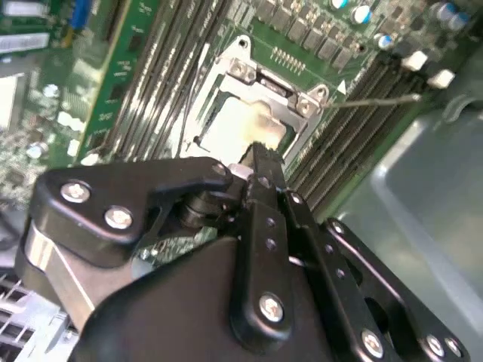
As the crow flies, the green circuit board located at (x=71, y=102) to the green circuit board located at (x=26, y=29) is 65 mm.
